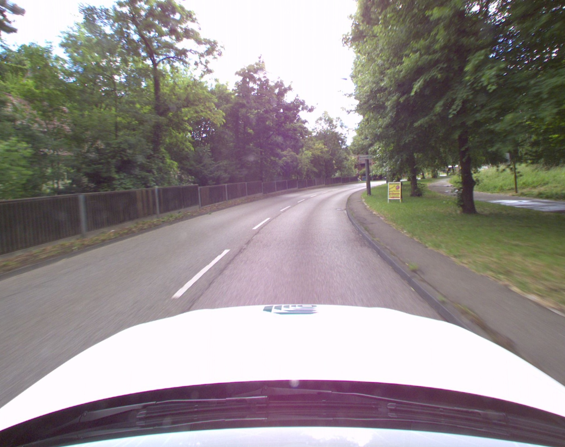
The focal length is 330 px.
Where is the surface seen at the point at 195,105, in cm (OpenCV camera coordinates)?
(-373, -501, 1360)

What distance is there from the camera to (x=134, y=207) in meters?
10.7

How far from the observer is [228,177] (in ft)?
83.8

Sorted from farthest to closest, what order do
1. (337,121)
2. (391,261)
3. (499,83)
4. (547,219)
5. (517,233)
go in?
(337,121) → (547,219) → (499,83) → (517,233) → (391,261)

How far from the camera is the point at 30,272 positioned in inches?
238

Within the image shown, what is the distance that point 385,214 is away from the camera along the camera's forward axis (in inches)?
478

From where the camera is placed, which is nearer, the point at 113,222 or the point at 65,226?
the point at 65,226

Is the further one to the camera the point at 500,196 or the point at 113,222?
the point at 500,196

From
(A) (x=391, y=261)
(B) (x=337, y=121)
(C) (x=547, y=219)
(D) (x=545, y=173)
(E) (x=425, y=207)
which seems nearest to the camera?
(A) (x=391, y=261)

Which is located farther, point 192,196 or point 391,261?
point 192,196

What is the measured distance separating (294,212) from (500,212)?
820 cm

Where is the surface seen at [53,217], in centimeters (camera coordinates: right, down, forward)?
(-511, -17, 744)

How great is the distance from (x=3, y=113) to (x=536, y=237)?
1188 cm

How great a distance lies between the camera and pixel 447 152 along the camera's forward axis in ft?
41.6

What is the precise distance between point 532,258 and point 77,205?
940 cm

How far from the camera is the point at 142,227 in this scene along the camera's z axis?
10.6 metres

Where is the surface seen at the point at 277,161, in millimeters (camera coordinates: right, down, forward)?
(-569, -6608, 34698)

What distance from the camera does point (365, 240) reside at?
27.4ft

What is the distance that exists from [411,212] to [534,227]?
3.71m

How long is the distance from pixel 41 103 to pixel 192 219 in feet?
36.7

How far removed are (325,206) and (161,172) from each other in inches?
358

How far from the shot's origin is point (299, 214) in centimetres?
1478

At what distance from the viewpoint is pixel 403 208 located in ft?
42.4
